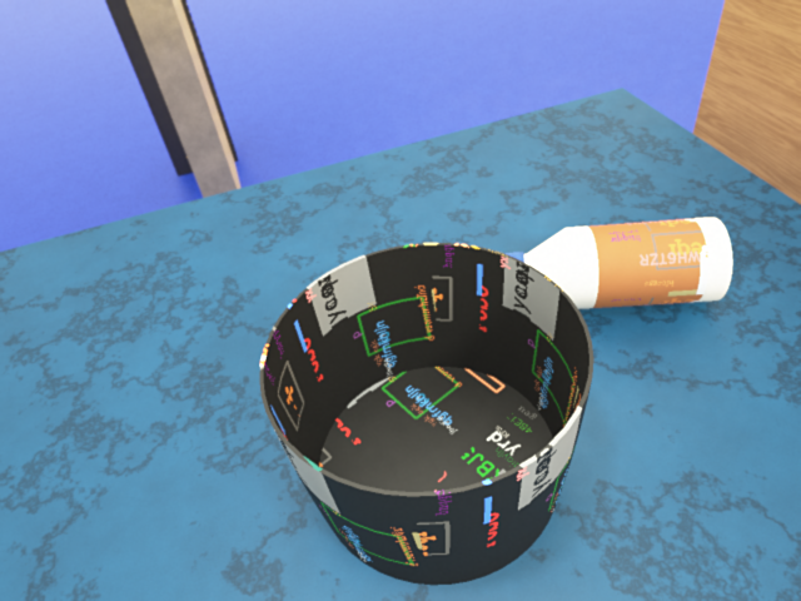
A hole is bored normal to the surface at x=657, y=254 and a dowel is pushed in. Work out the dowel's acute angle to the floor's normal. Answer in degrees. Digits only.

38

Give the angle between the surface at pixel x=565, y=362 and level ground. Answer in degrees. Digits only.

86

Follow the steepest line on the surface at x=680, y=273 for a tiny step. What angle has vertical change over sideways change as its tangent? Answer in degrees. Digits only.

65

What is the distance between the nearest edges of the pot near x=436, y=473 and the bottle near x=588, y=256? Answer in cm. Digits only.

5.8

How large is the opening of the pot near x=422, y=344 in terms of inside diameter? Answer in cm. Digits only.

16.2

